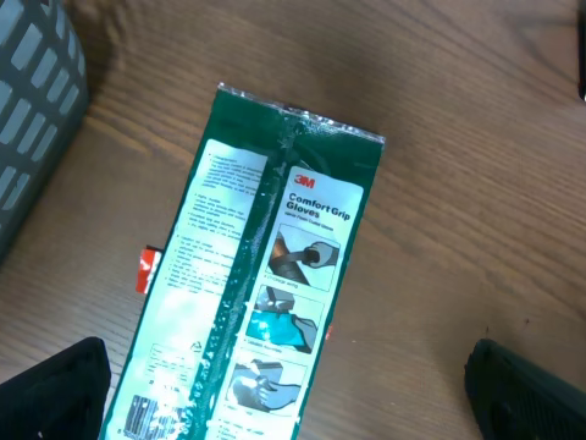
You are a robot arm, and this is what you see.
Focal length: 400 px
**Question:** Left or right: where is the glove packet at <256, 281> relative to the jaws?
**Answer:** Left.

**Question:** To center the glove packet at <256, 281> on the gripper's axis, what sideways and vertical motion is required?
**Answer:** 2.1 cm to the left and 9.7 cm down.

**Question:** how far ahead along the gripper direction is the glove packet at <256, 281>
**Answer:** Approx. 17.3 cm.

